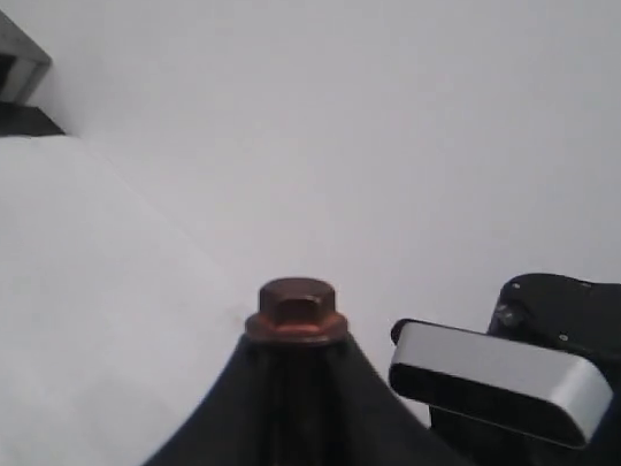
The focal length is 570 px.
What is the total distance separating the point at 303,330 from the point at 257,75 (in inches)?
21.14

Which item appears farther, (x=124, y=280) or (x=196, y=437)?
(x=124, y=280)

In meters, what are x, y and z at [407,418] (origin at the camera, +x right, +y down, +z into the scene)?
(0.014, 0.027, 0.085)

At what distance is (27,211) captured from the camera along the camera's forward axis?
0.552m

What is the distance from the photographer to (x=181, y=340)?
55.0 centimetres

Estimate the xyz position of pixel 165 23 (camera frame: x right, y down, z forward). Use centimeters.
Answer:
(-16.5, -23.8, 63.6)

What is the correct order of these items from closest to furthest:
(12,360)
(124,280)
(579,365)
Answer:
1. (579,365)
2. (12,360)
3. (124,280)

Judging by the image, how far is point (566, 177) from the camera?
51.4 centimetres

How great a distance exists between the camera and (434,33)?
536 millimetres

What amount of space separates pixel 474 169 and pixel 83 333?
38.3 centimetres

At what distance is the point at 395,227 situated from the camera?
577 mm

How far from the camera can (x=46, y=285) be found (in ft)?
1.637

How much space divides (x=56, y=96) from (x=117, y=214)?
19.1 centimetres

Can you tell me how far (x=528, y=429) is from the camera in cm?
20.5

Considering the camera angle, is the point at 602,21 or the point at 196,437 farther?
the point at 602,21

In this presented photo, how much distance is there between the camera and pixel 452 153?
546 mm

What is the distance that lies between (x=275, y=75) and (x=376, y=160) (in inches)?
5.60
